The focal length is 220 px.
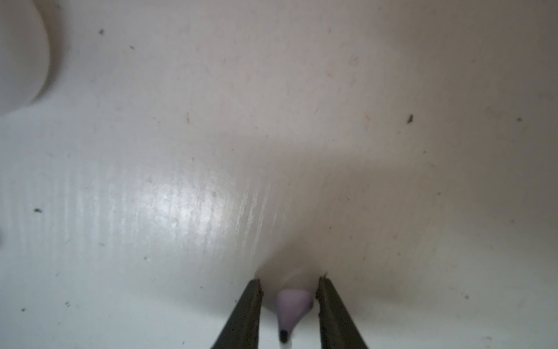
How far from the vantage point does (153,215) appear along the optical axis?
0.091m

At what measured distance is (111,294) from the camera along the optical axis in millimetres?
99

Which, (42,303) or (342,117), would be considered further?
(42,303)

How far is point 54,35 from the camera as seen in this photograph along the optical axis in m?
0.075

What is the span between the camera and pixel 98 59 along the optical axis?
7.6 cm

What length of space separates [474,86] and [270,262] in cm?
10.5

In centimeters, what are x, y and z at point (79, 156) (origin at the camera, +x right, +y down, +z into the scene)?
(-7.4, -0.7, 8.4)

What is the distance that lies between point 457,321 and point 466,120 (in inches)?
3.57

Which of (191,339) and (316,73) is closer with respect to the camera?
(316,73)

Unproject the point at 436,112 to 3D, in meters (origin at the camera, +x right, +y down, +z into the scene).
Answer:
(0.061, -0.022, 0.079)

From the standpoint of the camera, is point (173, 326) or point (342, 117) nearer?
point (342, 117)

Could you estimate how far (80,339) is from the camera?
0.105 metres

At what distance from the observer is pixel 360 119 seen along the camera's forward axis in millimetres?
81

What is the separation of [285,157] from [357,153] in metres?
0.029

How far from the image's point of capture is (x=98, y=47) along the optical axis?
0.075 metres

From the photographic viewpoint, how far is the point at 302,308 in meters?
0.096

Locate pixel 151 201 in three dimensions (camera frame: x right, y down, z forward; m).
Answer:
(-0.050, 0.010, 0.089)

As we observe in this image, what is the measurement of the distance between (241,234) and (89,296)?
2.83 inches

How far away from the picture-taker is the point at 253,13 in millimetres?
72

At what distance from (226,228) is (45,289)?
82mm

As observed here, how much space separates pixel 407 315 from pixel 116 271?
133 millimetres
